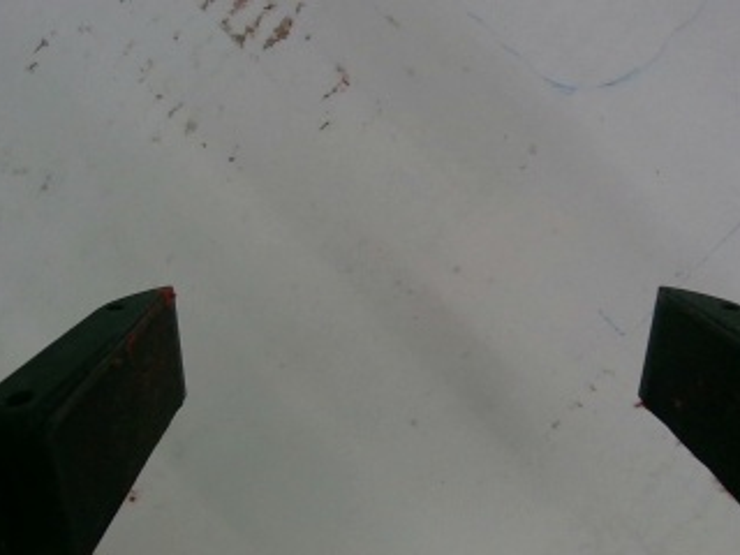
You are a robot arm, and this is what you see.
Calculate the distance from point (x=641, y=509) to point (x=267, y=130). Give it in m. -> around 0.292 meters
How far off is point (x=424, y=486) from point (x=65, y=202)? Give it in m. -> around 0.267 meters
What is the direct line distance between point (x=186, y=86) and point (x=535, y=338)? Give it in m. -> around 0.243 meters
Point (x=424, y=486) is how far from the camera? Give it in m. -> around 0.280 meters
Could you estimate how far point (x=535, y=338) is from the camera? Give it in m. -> around 0.273 meters
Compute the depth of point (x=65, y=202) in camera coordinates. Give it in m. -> around 0.297 meters
